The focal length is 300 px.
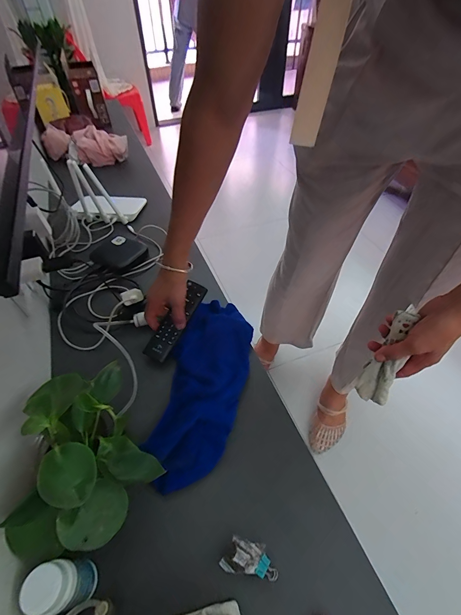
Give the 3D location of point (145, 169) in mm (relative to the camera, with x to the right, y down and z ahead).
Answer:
(-317, -515, 1108)

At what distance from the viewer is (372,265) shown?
3.787ft

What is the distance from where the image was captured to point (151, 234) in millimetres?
745

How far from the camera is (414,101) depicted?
35.4 cm

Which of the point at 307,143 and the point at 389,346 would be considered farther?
the point at 389,346

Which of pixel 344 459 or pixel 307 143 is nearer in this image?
pixel 307 143

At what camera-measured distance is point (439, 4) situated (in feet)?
1.005

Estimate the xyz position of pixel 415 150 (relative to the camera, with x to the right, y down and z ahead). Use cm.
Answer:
(26.1, -22.1, 41.7)

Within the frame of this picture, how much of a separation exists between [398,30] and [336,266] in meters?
0.408

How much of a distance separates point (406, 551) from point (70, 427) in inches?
45.87

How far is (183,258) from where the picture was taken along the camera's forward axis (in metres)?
0.478

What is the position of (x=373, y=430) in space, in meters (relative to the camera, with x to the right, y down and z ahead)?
(0.659, 0.565, 1.360)

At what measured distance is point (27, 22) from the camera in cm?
135.9

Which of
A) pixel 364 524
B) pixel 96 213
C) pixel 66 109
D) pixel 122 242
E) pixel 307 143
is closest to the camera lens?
pixel 307 143

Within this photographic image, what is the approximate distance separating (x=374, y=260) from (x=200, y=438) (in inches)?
39.92

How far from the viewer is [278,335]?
878mm

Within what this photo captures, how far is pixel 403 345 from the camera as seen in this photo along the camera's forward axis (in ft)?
1.291

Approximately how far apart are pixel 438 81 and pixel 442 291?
305mm

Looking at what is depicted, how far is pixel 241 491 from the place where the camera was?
1.479ft

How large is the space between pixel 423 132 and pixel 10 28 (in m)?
1.919

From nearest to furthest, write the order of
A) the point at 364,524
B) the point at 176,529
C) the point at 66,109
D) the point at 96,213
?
the point at 176,529 < the point at 96,213 < the point at 364,524 < the point at 66,109

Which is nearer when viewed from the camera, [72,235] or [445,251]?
[445,251]

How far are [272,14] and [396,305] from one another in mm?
492
